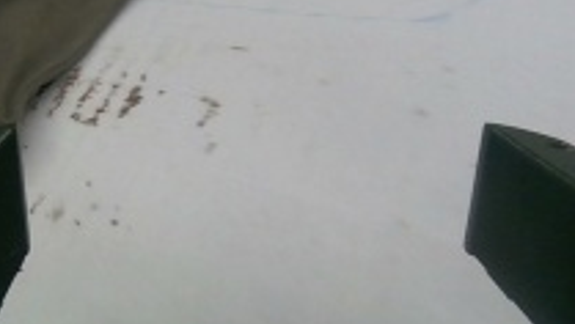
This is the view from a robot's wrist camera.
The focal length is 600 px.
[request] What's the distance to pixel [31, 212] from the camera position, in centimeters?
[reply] Approximately 19.7 centimeters
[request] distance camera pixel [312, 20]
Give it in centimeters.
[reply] Approximately 24.1 centimeters
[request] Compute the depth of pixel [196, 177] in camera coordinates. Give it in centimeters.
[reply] Approximately 19.8 centimeters
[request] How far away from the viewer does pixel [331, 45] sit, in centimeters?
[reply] Approximately 23.0 centimeters
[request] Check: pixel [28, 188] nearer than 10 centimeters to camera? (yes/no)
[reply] No
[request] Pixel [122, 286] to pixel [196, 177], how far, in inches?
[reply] Approximately 1.7 inches
